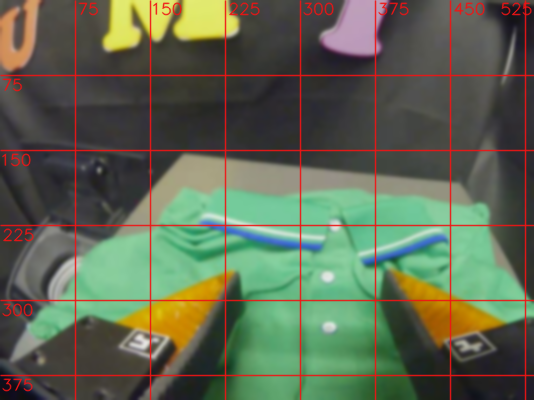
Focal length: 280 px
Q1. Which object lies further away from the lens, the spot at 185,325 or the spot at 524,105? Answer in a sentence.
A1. Between the spot at 185,325 and the spot at 524,105, the one lying at greater depth is the spot at 524,105.

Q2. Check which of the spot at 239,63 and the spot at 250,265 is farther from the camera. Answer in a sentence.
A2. In this photo, of the spot at 239,63 and the spot at 250,265, the more distant one is the spot at 239,63.

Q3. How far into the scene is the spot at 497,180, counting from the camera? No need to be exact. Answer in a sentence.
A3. Seen from the camera, the spot at 497,180 lies at a depth of 51 cm.

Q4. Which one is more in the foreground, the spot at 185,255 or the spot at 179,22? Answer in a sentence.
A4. For the spot at 185,255 versus the spot at 179,22, closer to the camera is the spot at 185,255.

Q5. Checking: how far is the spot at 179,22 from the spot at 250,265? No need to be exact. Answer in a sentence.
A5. Measured point to point, the spot at 179,22 and the spot at 250,265 are 62 cm apart.

